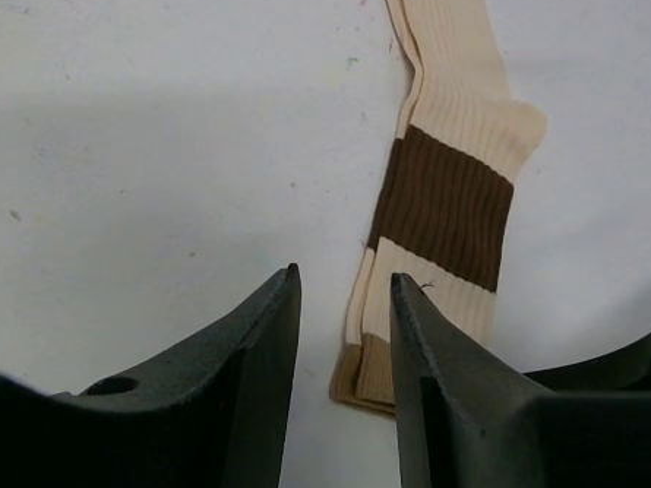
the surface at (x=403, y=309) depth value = 4 in
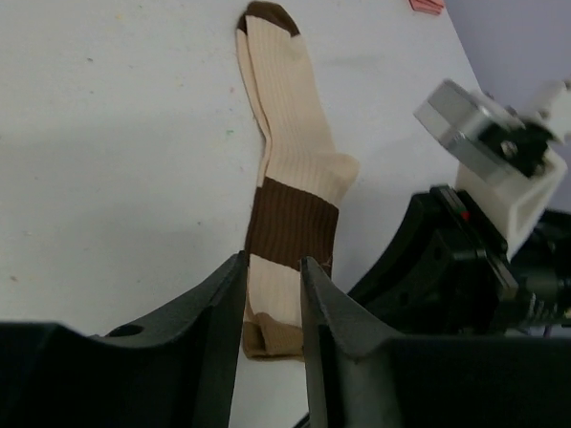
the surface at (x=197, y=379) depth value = 3 in
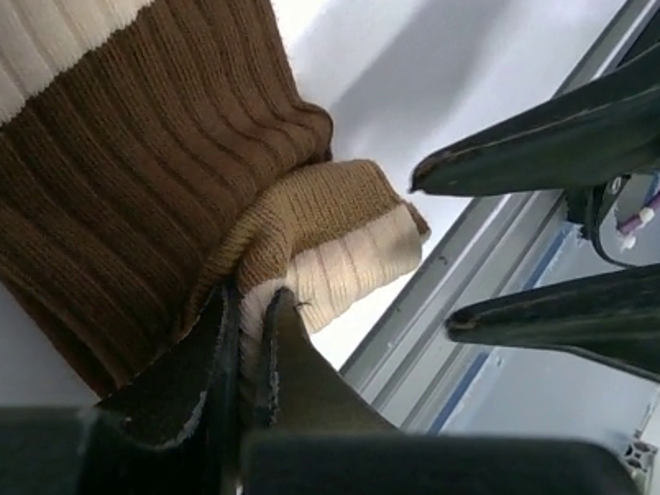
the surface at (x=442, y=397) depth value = 11 in
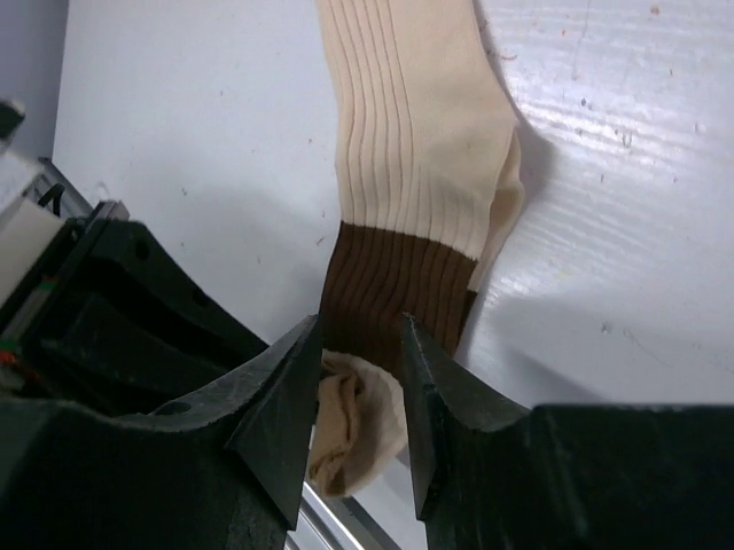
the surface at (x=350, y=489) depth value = 7 in
